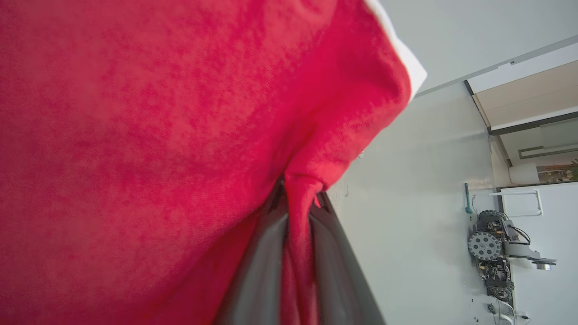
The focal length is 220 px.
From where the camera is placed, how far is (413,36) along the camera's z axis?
1.851ft

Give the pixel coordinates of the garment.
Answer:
[157,135]

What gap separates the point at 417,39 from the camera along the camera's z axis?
569mm

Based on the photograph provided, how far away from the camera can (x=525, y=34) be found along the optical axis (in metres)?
0.490

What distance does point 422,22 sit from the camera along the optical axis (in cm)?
52.6

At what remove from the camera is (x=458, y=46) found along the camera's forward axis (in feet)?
1.834

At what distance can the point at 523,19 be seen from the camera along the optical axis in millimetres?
462
